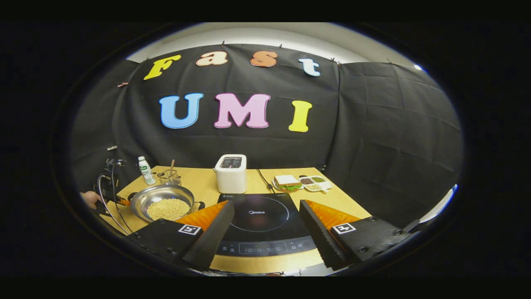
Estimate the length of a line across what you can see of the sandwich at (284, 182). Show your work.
Real size ≈ 12.3 cm
Edges: (274, 182), (301, 182)
Apparent size = 301 - 274 = 27 px
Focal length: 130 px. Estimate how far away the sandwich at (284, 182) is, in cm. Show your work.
Depth = focal length · real size / apparent size = 130 · 12.3 / 27 = 59.2 cm
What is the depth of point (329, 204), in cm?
45.2
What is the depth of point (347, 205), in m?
0.43
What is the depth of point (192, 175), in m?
0.69
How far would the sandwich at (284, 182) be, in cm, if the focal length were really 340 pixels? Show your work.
Depth = focal length · real size / apparent size = 340 · 12.3 / 27 = 154.9 cm
